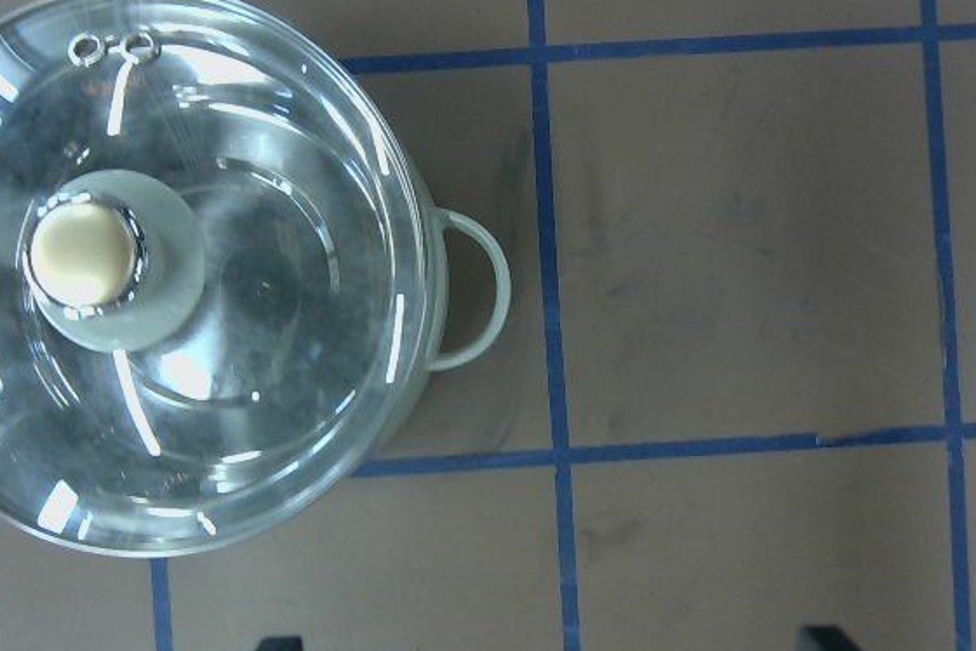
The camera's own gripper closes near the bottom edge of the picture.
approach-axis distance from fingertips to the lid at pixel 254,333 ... 25.4 centimeters
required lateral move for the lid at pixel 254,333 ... Left
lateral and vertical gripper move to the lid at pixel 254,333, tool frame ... 12.9 centimeters to the left and 4.4 centimeters up
